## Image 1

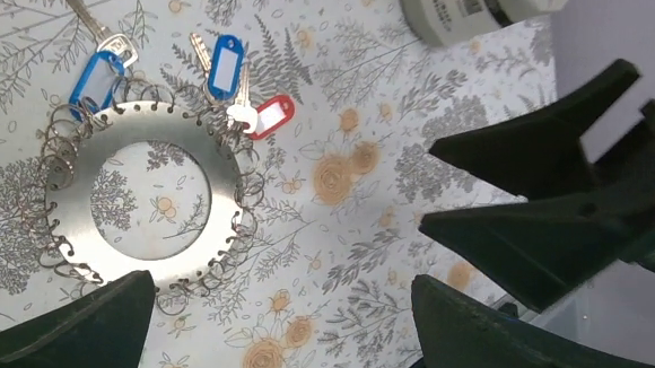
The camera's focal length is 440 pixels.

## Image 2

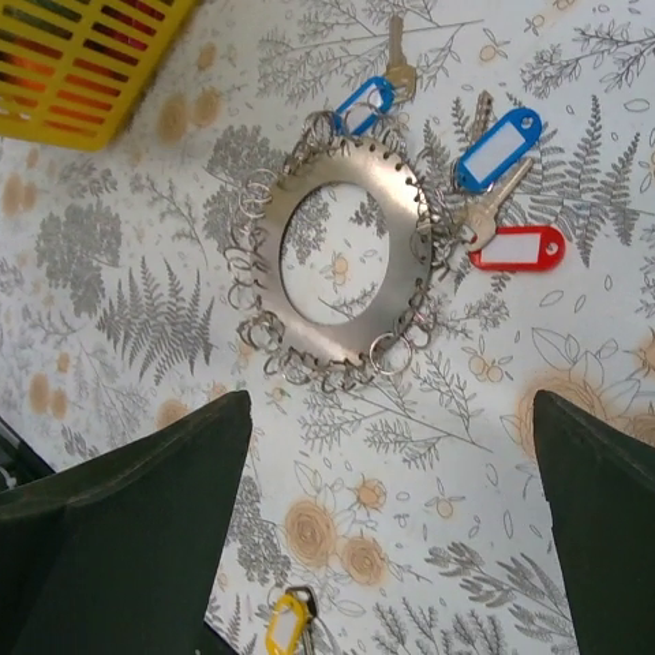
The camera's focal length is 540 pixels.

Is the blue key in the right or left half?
Right
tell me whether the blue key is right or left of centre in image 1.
Left
